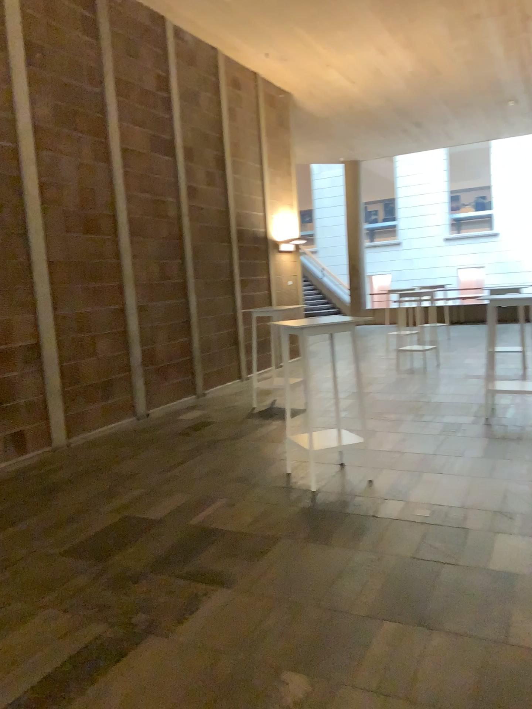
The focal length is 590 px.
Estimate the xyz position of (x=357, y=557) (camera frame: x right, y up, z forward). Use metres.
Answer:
(0.48, -1.08, 3.11)

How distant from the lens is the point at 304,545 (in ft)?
10.7

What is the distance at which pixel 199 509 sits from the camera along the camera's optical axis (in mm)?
3902

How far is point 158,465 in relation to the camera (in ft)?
16.1

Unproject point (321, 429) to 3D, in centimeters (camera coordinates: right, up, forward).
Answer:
(43, -60, 462)

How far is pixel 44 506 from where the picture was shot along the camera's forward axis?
13.4ft

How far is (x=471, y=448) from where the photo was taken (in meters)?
4.65

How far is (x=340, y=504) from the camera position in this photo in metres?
3.82

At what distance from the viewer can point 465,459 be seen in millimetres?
4438

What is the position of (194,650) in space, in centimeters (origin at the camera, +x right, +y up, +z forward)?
(-30, -122, 240)

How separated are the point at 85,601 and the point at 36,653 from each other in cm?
41

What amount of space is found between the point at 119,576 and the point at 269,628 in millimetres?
953

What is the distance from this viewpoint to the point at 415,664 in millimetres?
2229

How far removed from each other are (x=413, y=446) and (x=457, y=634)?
2.46 meters

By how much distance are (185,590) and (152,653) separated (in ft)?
1.60

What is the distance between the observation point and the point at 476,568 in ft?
9.56
